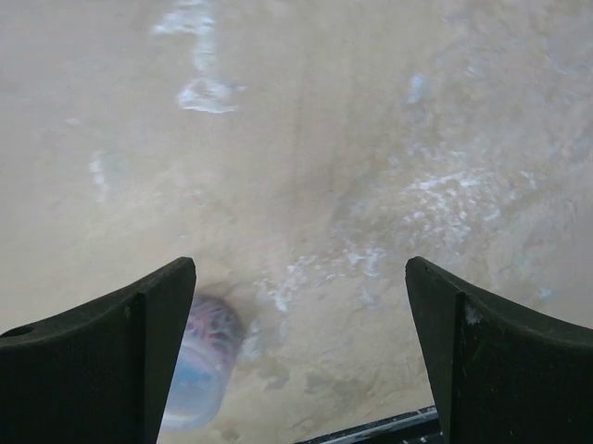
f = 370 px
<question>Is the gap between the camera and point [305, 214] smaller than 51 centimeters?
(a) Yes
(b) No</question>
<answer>a</answer>
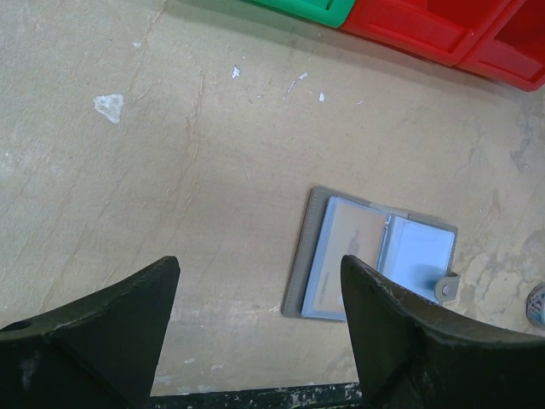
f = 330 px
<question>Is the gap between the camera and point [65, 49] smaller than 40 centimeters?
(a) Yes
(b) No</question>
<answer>a</answer>
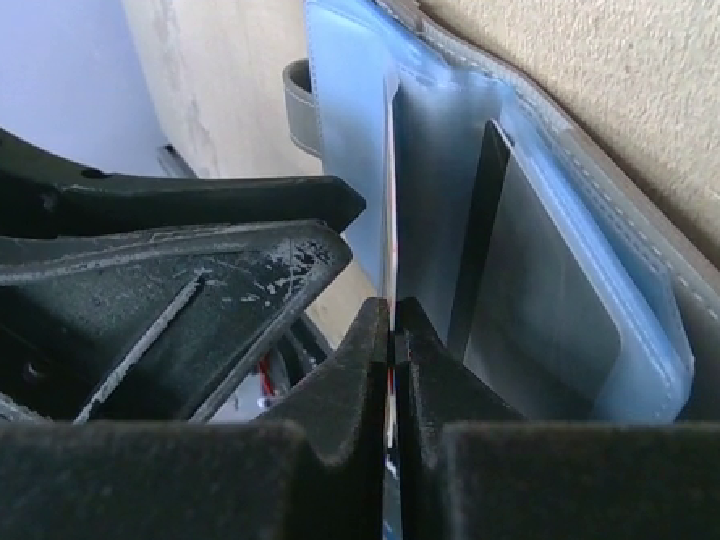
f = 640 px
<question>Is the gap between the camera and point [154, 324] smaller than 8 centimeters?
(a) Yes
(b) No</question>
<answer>b</answer>
